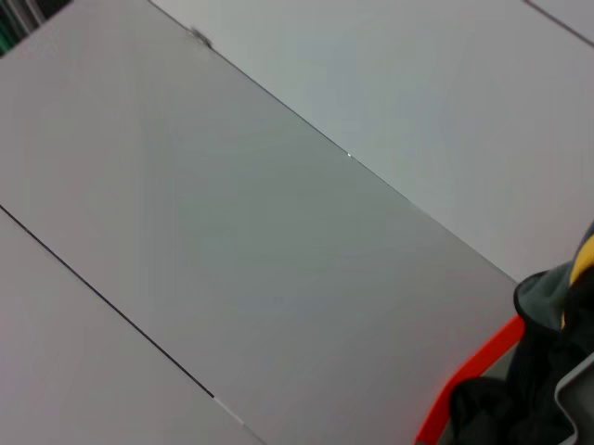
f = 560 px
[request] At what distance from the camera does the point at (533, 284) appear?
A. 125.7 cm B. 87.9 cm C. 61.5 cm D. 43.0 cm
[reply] C.
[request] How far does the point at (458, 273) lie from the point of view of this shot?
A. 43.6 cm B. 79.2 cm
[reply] B.
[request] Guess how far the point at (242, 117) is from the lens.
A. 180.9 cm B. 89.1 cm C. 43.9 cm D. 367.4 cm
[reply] B.
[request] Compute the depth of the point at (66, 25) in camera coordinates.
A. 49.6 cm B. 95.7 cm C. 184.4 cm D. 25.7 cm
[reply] B.
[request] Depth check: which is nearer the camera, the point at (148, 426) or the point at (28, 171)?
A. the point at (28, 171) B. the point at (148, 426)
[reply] B.
